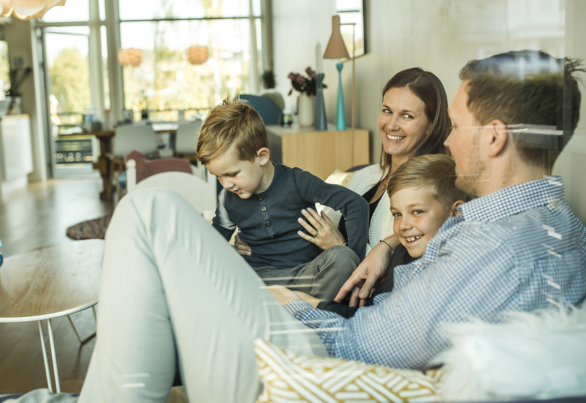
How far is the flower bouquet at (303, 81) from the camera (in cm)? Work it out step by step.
Opposite edges: (308, 66), (308, 95)
Physical size ≈ 12.9 cm
Size in the image = 95 − 66 = 29 px
Focal length ≈ 440 px
Depth = focal length × physical size / size in the image = 440 × 12.9 / 29 = 195.7 cm
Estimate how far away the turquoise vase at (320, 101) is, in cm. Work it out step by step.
Opposite edges: (318, 73), (321, 130)
Physical size ≈ 17.2 cm
Size in the image = √((321 − 318)² + (130 − 73)²) = 57 px
Depth = focal length × physical size / size in the image = 440 × 17.2 / 57 = 132.8 cm
